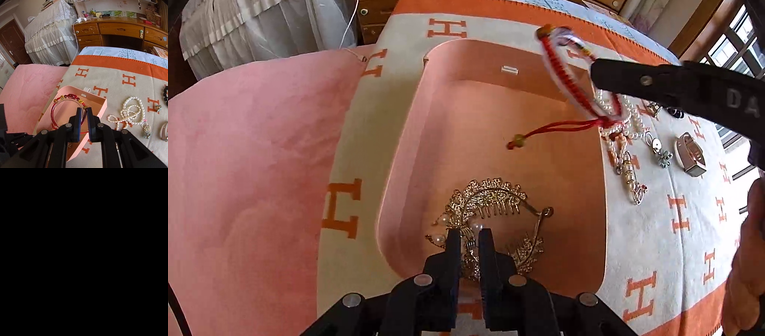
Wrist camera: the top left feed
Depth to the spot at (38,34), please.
approximately 1.046 m

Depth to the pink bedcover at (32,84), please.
approximately 0.611 m

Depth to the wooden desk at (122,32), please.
approximately 0.624 m

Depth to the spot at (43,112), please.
approximately 0.246 m

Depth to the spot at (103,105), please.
approximately 0.156 m

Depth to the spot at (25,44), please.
approximately 1.453 m

